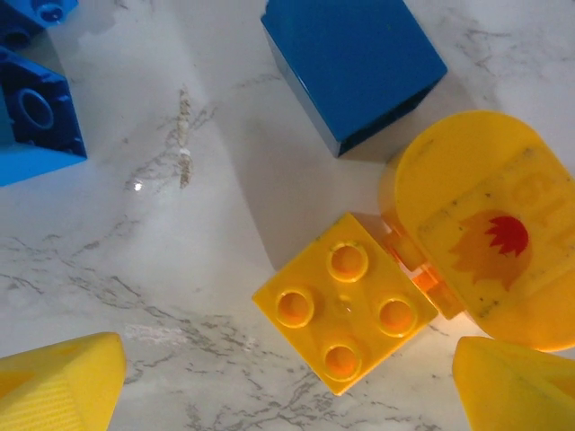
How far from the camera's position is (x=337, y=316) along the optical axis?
8.0 cm

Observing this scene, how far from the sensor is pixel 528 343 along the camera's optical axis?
84 mm

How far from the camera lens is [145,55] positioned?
126mm

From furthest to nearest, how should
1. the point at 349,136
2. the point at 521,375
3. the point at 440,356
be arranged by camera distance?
the point at 440,356
the point at 349,136
the point at 521,375

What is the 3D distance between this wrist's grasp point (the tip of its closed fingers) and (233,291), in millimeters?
38

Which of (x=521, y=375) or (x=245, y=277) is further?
(x=245, y=277)

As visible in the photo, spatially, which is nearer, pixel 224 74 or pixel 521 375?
pixel 521 375

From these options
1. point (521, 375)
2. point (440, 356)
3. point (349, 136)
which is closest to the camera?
point (521, 375)

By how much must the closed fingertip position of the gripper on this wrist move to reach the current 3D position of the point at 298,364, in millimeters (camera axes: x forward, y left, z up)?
(29, -3, -15)

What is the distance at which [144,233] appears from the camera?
128mm

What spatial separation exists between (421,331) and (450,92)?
8.0 centimetres

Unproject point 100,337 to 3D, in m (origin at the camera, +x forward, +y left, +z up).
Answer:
(0.086, 0.046, -0.029)

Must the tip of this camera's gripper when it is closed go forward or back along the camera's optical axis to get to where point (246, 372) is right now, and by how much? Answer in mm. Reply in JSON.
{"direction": "forward", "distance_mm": 31}

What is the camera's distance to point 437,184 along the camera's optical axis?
0.086 m

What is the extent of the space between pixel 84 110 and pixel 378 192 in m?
0.110

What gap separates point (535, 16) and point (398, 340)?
0.363ft

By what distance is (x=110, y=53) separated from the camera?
0.417ft

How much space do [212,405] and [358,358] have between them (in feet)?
0.242

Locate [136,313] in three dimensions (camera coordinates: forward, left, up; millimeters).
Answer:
(129, 55, -35)

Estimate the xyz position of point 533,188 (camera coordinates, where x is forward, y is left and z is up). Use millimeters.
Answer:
(83, -58, 7)

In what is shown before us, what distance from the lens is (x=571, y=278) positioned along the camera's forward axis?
82 millimetres

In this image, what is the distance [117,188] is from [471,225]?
11.6 centimetres

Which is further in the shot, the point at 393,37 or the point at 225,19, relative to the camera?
the point at 225,19

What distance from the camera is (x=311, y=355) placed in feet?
0.265

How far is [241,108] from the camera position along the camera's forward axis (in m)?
0.122

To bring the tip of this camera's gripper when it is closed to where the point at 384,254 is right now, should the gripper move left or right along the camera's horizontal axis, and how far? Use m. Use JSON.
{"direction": "right", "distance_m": 0.021}

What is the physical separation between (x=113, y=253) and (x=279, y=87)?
8.5 centimetres
